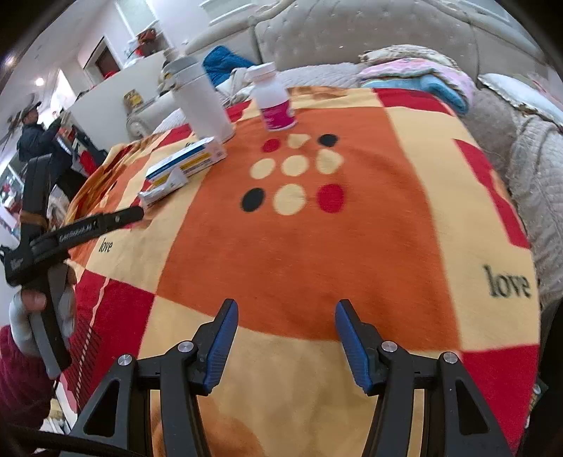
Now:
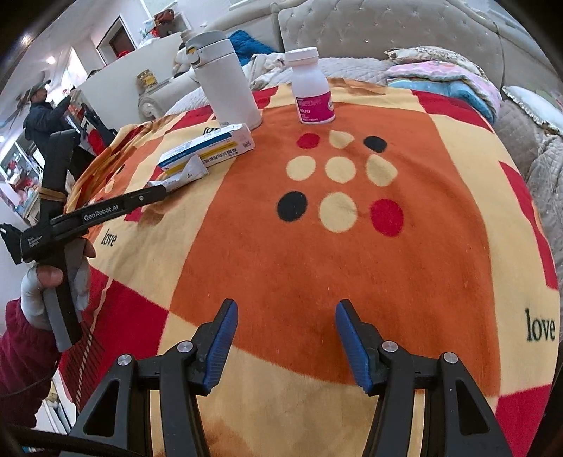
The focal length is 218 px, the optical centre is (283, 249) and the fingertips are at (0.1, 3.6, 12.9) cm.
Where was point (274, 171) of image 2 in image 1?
[240, 174]
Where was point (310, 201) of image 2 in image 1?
[267, 194]
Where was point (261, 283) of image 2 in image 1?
[227, 263]
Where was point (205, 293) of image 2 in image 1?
[184, 276]
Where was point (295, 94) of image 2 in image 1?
[259, 106]
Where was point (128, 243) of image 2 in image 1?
[122, 247]
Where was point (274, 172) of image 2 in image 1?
[241, 175]
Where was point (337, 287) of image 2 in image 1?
[286, 258]
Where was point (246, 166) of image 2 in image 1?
[218, 173]
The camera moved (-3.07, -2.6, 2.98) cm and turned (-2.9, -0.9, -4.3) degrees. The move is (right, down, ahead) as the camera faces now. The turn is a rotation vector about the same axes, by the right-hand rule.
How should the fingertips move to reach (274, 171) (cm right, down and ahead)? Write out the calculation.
Same point in image 1: (240, 174)
Lens distortion: too large to triangulate
Depth ≈ 21.6 cm
Right of the camera ≈ -0.9 cm
Down from the camera ≈ -8.2 cm
Offset = (right, down, depth) - fingertips = (-0.9, -8.2, 21.6) - (0.1, 3.6, 12.9) = (-1.0, -11.8, 8.7) cm
Between the fingers? no
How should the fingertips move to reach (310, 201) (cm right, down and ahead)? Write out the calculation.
Same point in image 1: (267, 194)
Lens distortion: small
Corrected for the turn = (267, 194) rotated by (2.9, 0.9, 4.3) degrees = (275, 181)
Disparity in x = 275 - 310 = -35 px
Pixels from centre = 275 - 283 = -8 px
Depth = (focal length * move right - pixels from centre * move ahead) / disparity = (218 * (-3.07) - (-8) * 2.98) / (-35) = (-669.26 - (-23.84)) / (-35) = -645.42 / (-35) = 18.4 cm
Right of the camera = (x - centre x) * depth / focal length = (310 - 283) * 18.4 / 218 = 2.3 cm
Down from the camera = (y - centre y) * depth / focal length = (201 - 249) * 18.4 / 218 = -4.1 cm
Offset = (right, down, depth) - fingertips = (2.3, -4.1, 18.4) - (0.1, 3.6, 12.9) = (2.2, -7.7, 5.5) cm
Between the fingers? no
